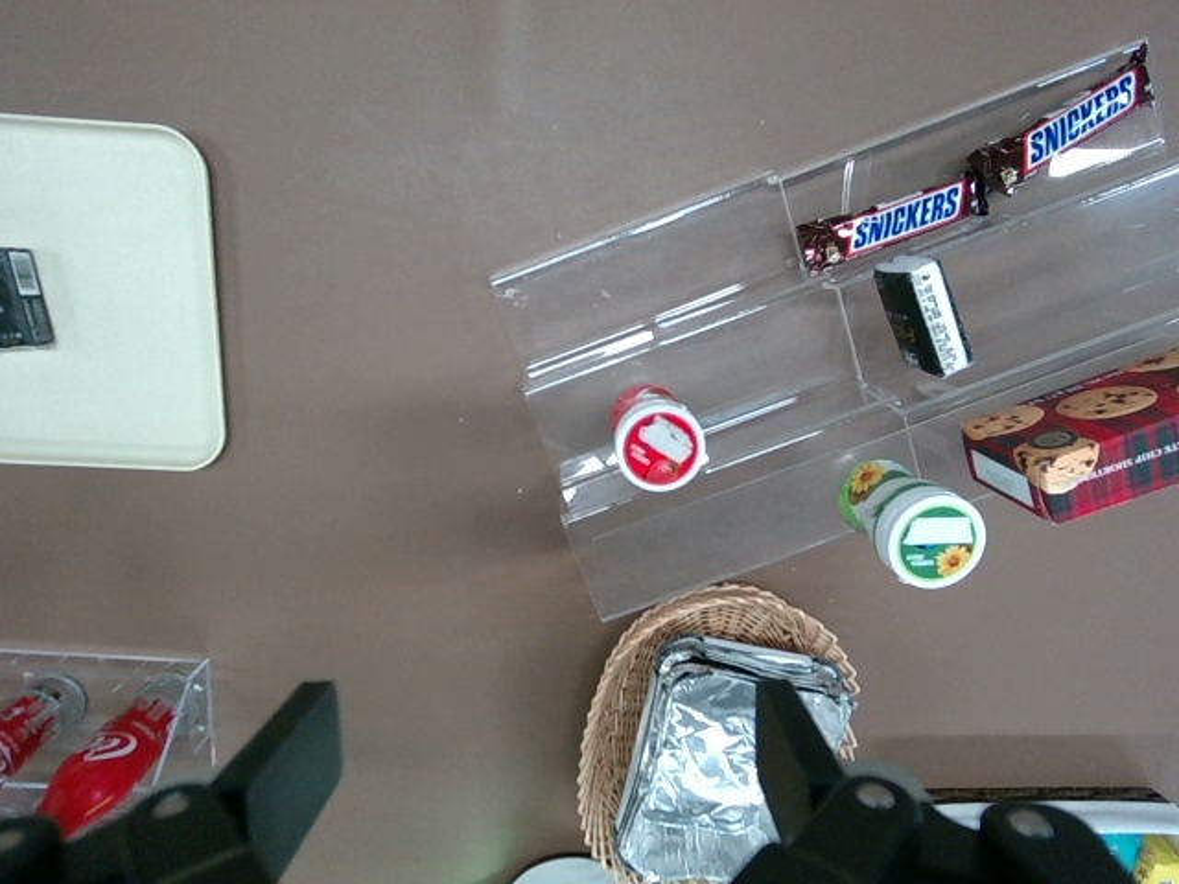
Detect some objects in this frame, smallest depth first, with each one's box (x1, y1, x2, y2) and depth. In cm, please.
- white green-lidded container: [840, 460, 986, 589], 36.8 cm
- white red-lidded container: [612, 385, 707, 492], 40.8 cm
- small black box: [875, 256, 973, 378], 44.2 cm
- chocolate bar: [796, 173, 980, 274], 49.3 cm
- silver foil package: [615, 637, 855, 882], 56.8 cm
- clear plastic tray: [492, 42, 1179, 617], 58.3 cm
- wicker basket: [578, 584, 858, 884], 61.7 cm

